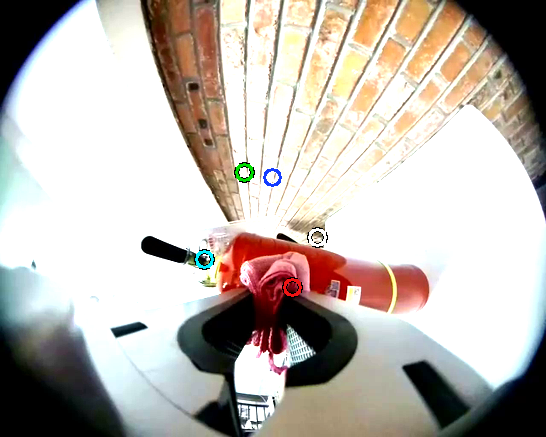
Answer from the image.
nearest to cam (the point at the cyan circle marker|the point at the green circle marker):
the point at the cyan circle marker
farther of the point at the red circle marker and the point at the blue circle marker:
the point at the blue circle marker
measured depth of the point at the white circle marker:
44.6 inches
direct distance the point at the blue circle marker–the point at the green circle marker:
4.7 inches
